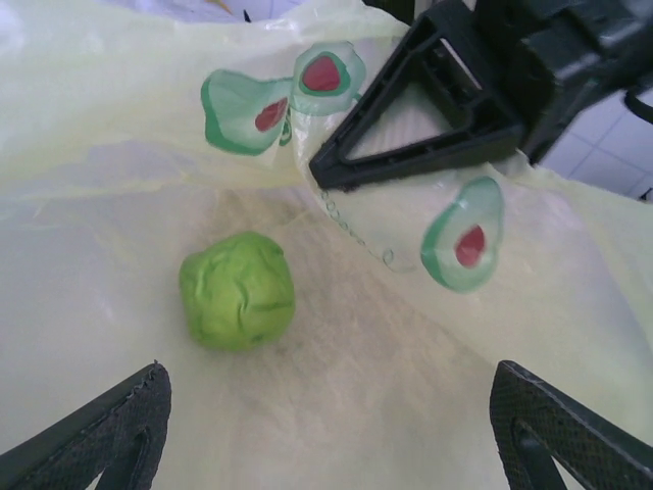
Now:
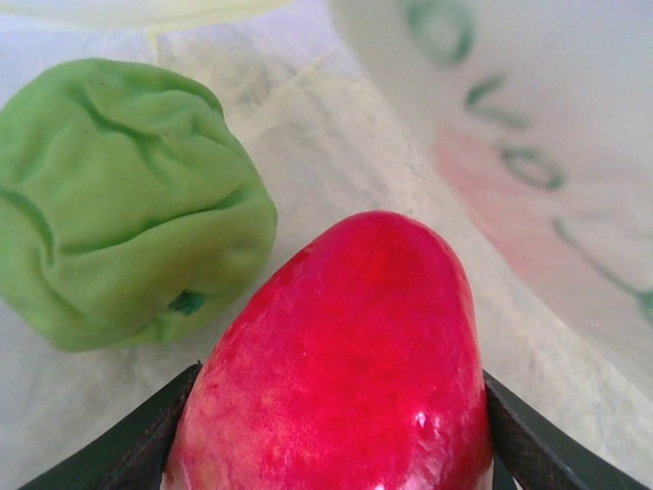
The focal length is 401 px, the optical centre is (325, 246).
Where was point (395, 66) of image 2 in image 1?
hidden
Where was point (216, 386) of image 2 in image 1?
moved
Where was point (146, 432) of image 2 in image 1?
on the gripper
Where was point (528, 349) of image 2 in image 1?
[388, 322]
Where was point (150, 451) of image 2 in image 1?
on the gripper
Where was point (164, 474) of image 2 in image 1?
on the gripper
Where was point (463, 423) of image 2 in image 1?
on the gripper
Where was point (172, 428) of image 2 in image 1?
on the gripper
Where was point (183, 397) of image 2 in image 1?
on the gripper
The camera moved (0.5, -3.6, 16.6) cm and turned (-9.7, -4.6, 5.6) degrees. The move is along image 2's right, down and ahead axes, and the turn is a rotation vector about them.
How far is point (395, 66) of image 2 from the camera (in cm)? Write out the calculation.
Match in image 1: hidden, so can't triangulate
Estimated depth ≈ 20.4 cm
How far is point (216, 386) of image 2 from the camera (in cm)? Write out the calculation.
Match in image 1: it moved, so can't triangulate
Estimated depth ≈ 7.5 cm
